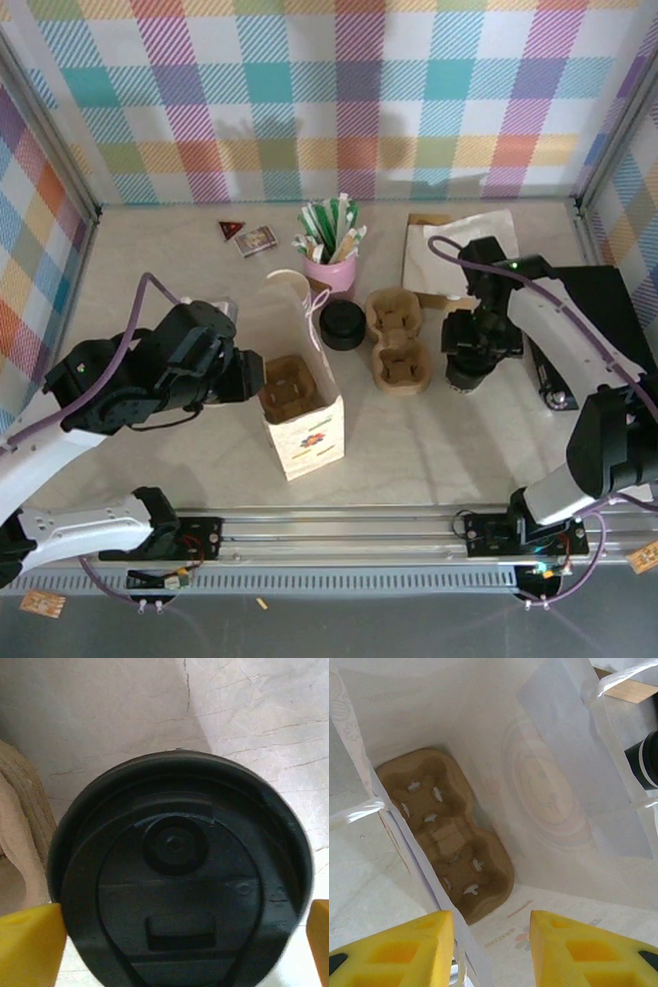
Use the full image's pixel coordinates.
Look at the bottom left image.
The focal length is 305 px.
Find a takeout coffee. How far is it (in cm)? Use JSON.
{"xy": [181, 873], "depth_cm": 8.7}
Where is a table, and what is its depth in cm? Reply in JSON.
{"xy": [300, 718], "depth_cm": 18.9}
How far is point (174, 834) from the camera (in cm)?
8.5
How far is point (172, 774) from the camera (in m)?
0.090
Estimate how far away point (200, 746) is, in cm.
19.6
